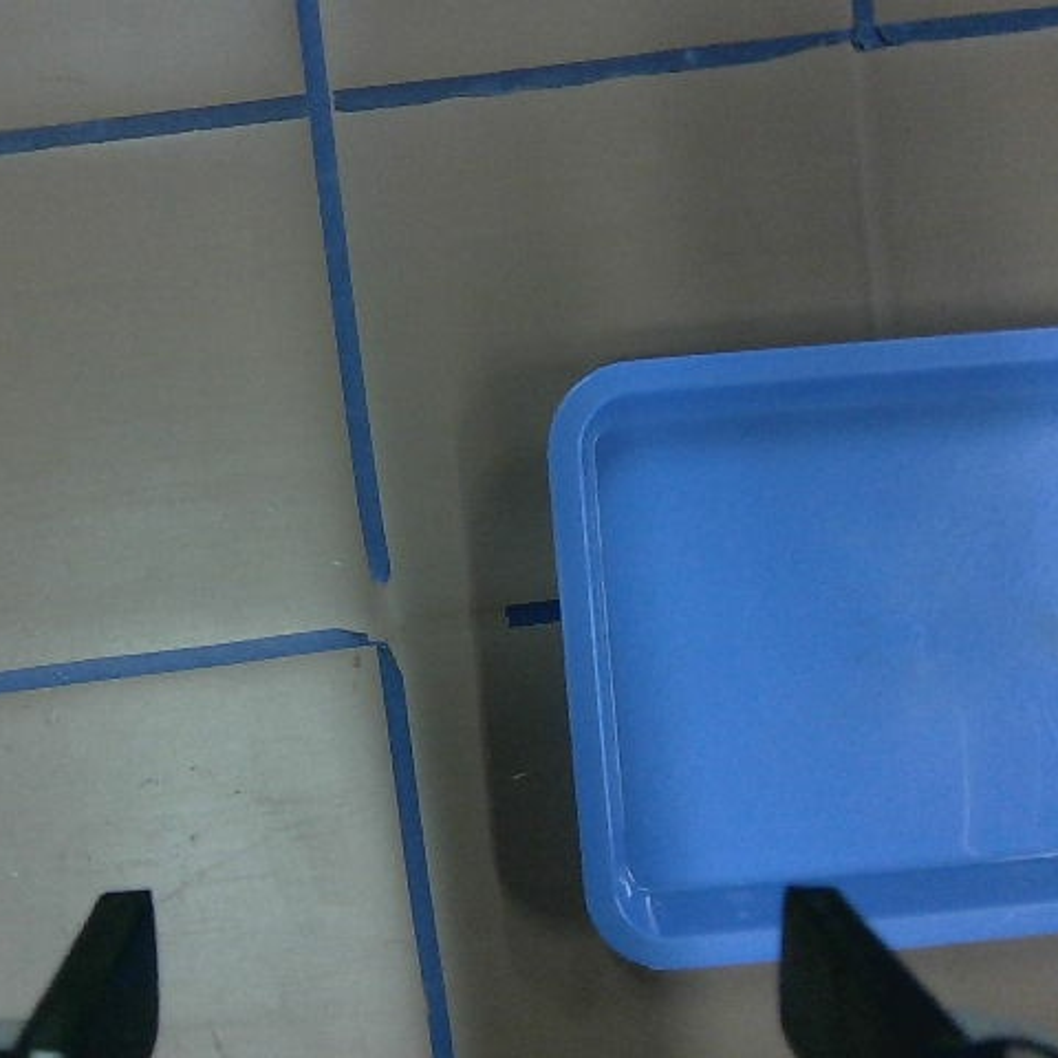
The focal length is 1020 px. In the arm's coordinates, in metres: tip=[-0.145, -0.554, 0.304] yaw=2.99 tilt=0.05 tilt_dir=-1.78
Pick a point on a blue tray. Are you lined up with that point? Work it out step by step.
Blue tray: at (825, 545)
Where the gripper would land: (419, 622)
Gap right in the picture ≈ 0.186 m
Gap up in the picture ≈ 0.033 m
Picture right, in the arm's axes = (cos(yaw), sin(yaw)) = (cos(2.99), sin(2.99)) = (-0.989, 0.151)
Picture up, in the arm's axes = (-sin(yaw), cos(yaw)) = (-0.151, -0.989)
Move = gap right · picture right + gap up · picture up = 0.186 · (-0.989, 0.151) + 0.033 · (-0.151, -0.989) = (-0.189, -0.005) m
New position = tip + move = (-0.145, -0.554) + (-0.189, -0.005) = (-0.334, -0.559) m
Distance to move = √((-0.189)² + (-0.005)²) = 0.189 m
Lined up (within 0.02 m)? 0.189 ≥ 0.02, so no
